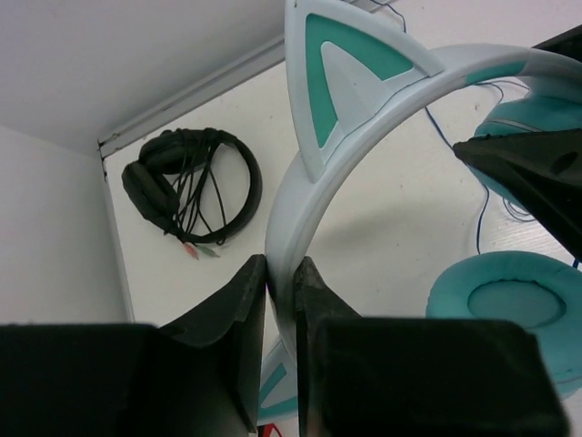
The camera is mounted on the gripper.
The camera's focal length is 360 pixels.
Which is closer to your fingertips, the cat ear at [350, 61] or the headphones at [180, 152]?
the cat ear
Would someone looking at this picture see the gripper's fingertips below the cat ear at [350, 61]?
yes
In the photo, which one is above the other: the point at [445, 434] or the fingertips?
the fingertips
